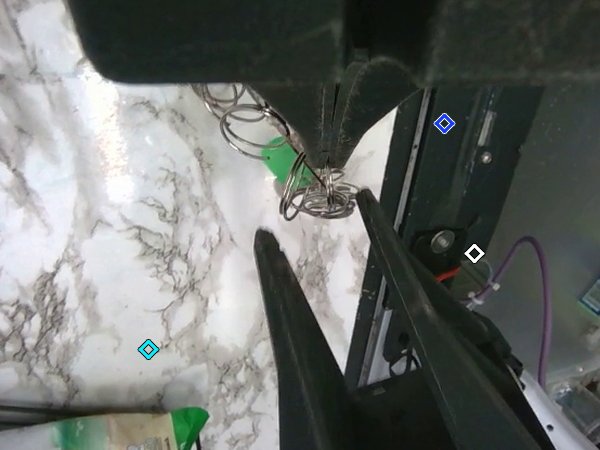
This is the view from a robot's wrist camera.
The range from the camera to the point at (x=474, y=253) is 50.4 centimetres.
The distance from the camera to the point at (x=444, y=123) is 39.3 centimetres.
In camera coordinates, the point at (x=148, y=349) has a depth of 42.3 centimetres.
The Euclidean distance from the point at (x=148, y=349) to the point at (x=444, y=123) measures 35.9 centimetres.
